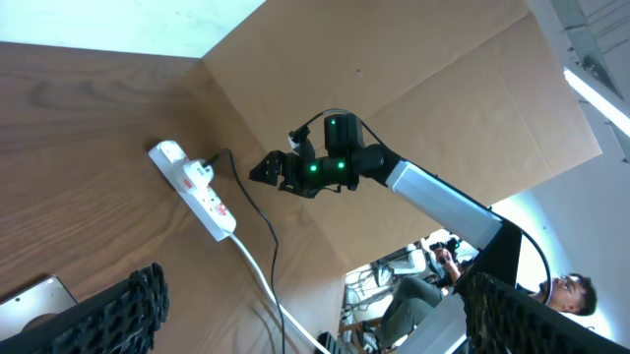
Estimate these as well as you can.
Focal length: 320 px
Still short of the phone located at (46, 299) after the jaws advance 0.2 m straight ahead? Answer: No.
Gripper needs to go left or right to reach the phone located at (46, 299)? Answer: From what I can see, left.
